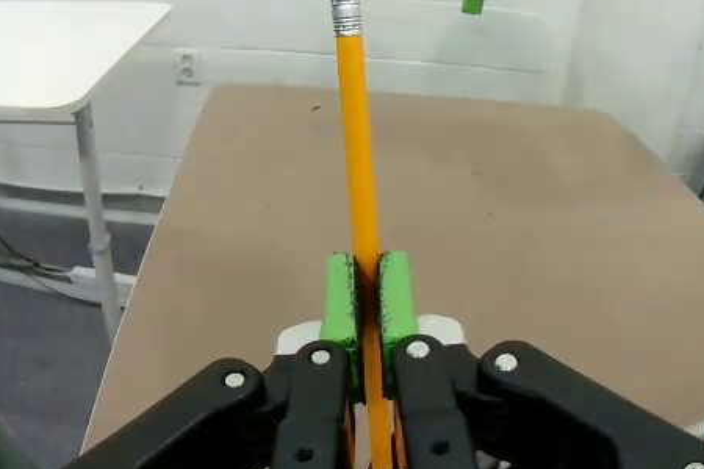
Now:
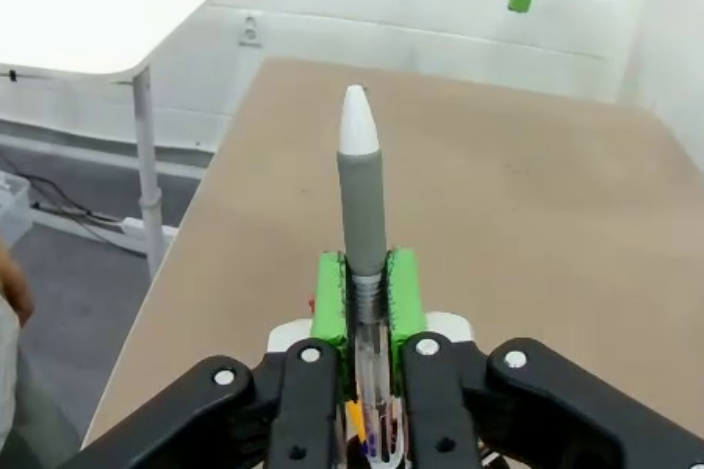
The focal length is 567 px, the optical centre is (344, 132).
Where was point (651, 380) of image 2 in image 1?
[653, 363]
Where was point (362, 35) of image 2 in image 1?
[301, 66]
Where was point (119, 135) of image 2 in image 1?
[62, 183]
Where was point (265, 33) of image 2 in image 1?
[202, 71]
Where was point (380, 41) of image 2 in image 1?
[320, 71]
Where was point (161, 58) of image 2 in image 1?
[101, 99]
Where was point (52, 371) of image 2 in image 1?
[14, 429]
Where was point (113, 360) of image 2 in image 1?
[75, 413]
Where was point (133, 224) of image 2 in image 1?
[83, 273]
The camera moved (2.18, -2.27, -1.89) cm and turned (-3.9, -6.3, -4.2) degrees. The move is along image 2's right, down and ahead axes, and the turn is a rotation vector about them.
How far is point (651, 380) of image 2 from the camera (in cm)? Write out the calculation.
In image 1: (653, 363)
Lens distortion: too large to triangulate
Depth by eye ~ 35.7 cm
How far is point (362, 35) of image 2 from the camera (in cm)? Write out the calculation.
In image 1: (301, 66)
Lens distortion: small
With the camera's turn undone = (301, 66) rotated by (3.9, 6.3, 4.2) degrees = (370, 26)
Parallax in y = 26 - 35 = -9 px, too small to triangulate
Depth by eye ~ 176.4 cm
